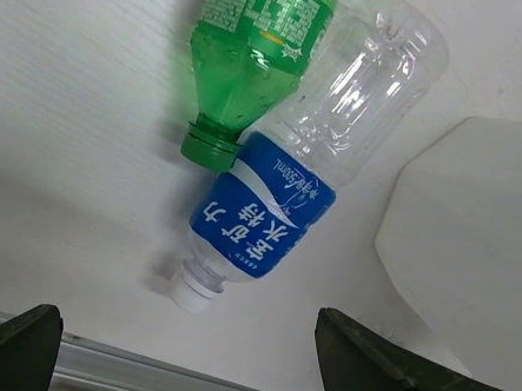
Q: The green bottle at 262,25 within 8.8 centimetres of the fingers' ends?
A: nope
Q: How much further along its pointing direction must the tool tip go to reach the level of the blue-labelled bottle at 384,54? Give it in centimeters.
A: ~16.6 centimetres
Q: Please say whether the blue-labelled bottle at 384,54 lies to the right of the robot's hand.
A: yep
